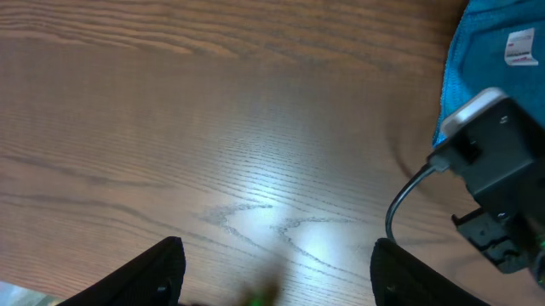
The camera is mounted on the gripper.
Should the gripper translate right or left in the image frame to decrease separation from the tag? right
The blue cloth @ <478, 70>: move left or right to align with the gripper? left
